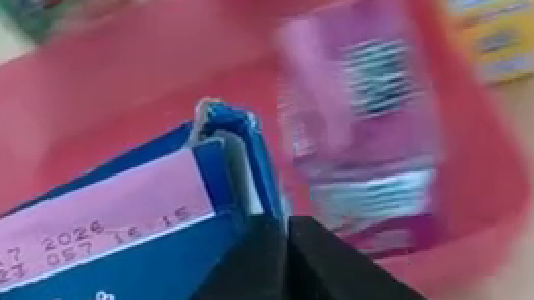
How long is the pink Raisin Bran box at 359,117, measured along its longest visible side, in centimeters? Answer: 9.3 cm.
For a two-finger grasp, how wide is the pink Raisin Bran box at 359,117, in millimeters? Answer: 47 mm.
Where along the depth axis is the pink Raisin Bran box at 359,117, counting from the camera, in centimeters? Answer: 21.1 cm.
